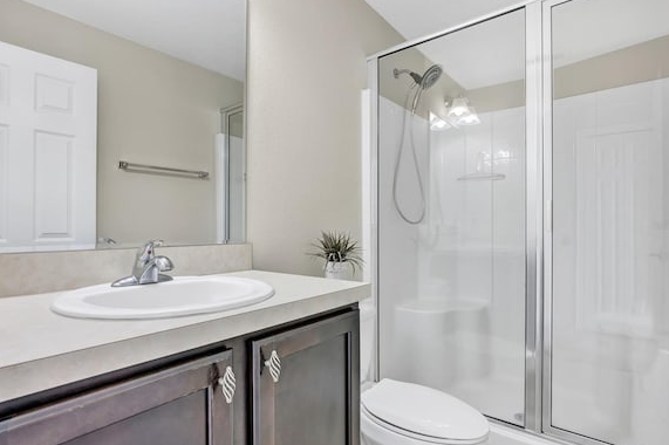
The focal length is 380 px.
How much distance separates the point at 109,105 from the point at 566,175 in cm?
179

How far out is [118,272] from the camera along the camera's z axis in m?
1.06

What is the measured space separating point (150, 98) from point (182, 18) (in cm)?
33

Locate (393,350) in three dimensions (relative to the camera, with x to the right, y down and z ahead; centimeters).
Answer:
(33, 73, 219)

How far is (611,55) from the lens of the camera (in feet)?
5.55

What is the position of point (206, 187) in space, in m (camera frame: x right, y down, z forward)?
(-0.45, -0.12, 1.32)

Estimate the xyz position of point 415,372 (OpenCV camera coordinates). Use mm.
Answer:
(450, 843, 2149)

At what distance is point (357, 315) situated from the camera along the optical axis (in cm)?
106

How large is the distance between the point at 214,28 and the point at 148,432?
1.31m

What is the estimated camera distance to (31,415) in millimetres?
469

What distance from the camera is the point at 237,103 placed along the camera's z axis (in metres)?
1.43

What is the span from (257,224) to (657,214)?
63.5 inches

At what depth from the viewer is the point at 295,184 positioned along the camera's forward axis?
1.69 m

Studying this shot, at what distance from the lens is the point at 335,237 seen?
1.94 meters

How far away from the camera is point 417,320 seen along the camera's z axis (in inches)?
85.2

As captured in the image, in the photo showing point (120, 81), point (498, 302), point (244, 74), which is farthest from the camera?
point (498, 302)

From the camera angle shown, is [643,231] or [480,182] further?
[480,182]

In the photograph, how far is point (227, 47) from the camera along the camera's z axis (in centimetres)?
142

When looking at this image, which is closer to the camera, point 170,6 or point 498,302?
point 170,6

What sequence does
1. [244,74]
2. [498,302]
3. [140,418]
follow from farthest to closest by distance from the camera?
[498,302], [244,74], [140,418]

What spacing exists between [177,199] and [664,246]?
1887mm

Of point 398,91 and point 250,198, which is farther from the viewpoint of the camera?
point 398,91

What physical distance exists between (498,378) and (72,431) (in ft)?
6.10
